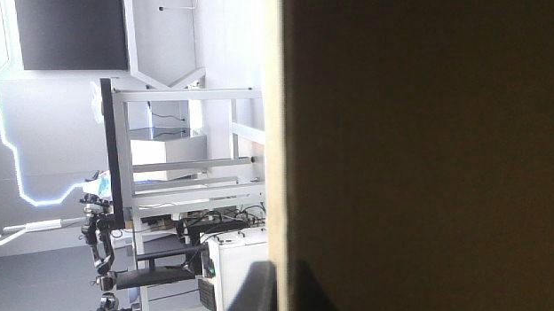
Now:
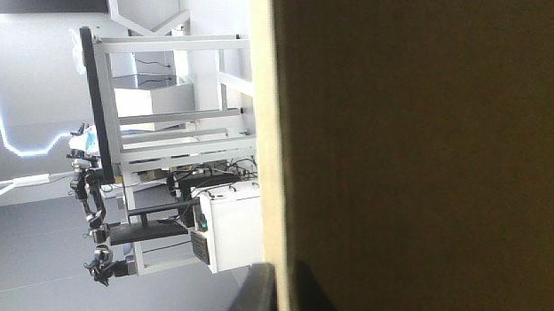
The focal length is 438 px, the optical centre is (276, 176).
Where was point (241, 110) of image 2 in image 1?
[252, 159]
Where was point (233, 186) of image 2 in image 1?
[242, 232]
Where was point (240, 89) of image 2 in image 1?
[251, 138]
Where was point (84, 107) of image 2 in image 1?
[100, 157]
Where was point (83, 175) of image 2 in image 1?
[94, 220]
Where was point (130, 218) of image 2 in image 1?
[138, 263]
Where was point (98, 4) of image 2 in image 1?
[119, 62]
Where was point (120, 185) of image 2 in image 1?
[130, 230]
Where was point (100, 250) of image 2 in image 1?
[106, 298]
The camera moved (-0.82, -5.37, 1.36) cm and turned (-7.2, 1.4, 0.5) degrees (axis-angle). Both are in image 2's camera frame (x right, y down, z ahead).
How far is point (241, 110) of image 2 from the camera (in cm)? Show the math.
In image 1: (252, 159)
Lens distortion: small
Without the rotation = (252, 159) rotated by (7.2, -1.4, -0.5) degrees = (240, 103)
Parallax in y = 103 − 110 = -7 px, too small to triangulate
Estimated depth ≈ 347.6 cm
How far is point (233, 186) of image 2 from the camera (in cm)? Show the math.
In image 1: (242, 232)
Lens distortion: small
Without the rotation = (242, 232) rotated by (7.2, -1.4, -0.5) degrees = (232, 177)
Parallax in y = 177 − 186 = -9 px, too small to triangulate
Estimated depth ≈ 269.8 cm
